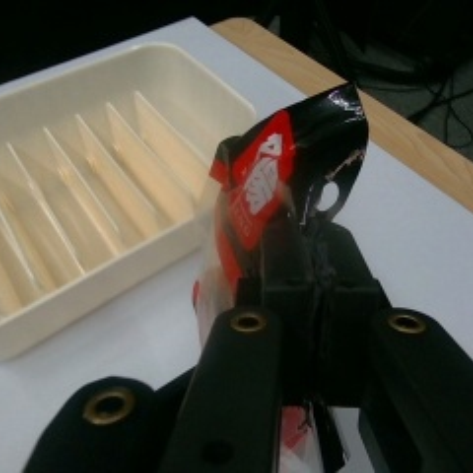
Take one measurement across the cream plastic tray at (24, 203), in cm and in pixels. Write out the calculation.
Physical span ≈ 16.3 cm
Opposite edges: (11, 87), (97, 305)
Span in the image = √((97 - 11)² + (305 - 87)²) = 234 px
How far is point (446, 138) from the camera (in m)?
1.35
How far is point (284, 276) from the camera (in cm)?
8.2
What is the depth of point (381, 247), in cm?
33.6
